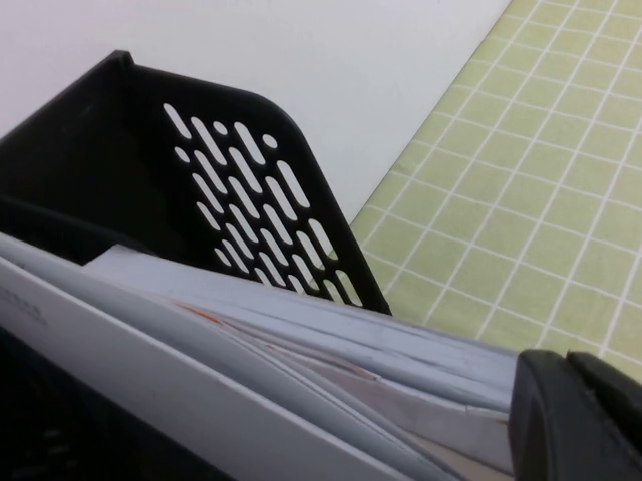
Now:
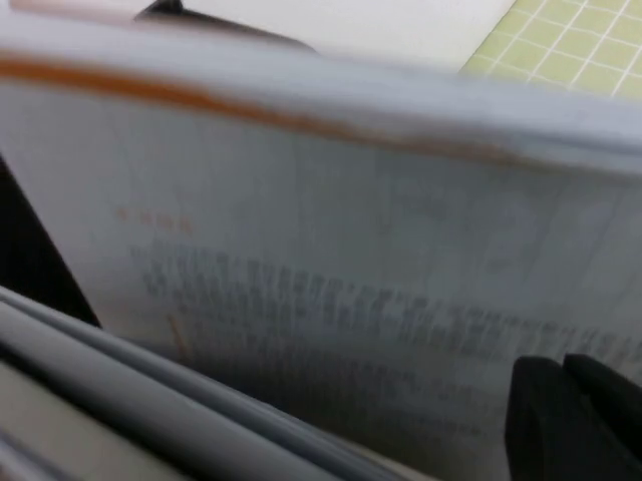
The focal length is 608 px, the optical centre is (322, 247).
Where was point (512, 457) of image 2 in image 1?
on the gripper
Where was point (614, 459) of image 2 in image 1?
on the gripper
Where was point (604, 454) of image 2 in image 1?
on the gripper
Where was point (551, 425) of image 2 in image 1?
on the gripper
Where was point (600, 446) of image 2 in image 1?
on the gripper
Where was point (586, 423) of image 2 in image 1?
on the gripper
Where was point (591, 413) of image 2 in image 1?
on the gripper
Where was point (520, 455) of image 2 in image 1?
on the gripper
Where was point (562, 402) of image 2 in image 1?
on the gripper
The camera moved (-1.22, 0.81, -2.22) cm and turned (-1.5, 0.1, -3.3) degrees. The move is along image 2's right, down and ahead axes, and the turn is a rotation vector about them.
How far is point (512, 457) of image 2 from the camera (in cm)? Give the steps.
In image 1: it moves with the camera, so can't triangulate
Depth ≈ 11.2 cm
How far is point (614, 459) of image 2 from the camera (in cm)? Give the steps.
In image 1: it moves with the camera, so can't triangulate
Depth ≈ 7.9 cm
